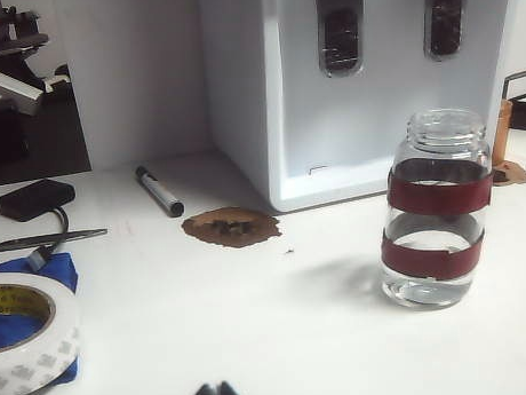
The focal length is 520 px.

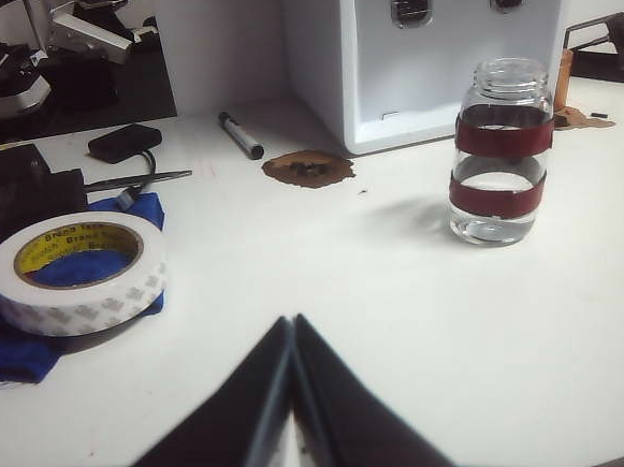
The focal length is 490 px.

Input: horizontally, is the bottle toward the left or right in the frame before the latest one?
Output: right
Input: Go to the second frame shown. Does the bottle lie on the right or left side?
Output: right
